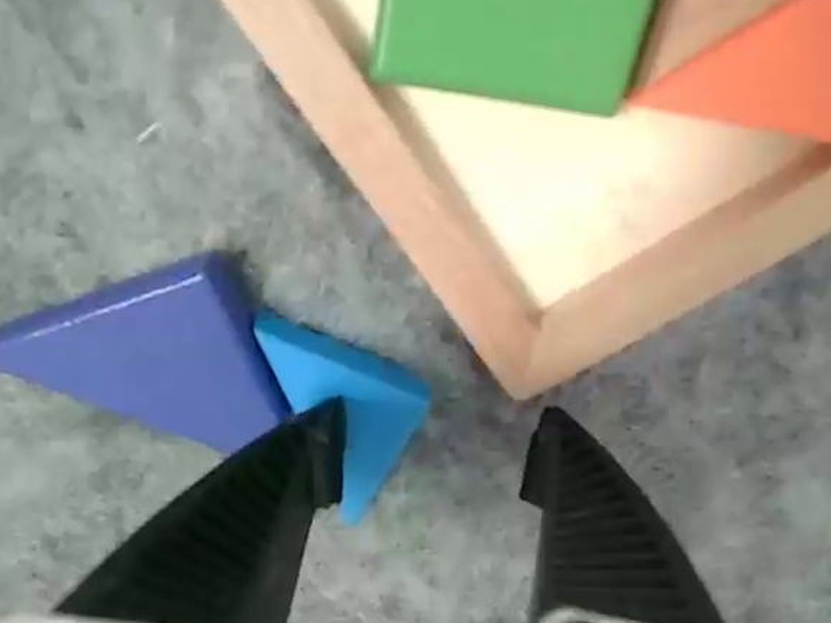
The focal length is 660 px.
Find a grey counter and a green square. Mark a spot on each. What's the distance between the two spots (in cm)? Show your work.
Grey counter: at (64, 103), depth: about 9.9 cm
Green square: at (513, 29), depth: about 8.3 cm
Difference across the image: about 6.4 cm
Depth difference = 9.9 - 8.3 = 1.6 cm
Straight-line distance = sqrt(difference across the image^2 + depth difference^2) = sqrt(6.4^2 + 1.6^2) = 6.6 cm
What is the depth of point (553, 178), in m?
0.100
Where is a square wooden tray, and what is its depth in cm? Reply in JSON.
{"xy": [382, 187], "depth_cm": 9.3}
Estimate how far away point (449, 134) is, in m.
0.097
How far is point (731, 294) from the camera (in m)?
0.112
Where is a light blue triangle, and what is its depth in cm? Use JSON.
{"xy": [346, 389], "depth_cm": 11.5}
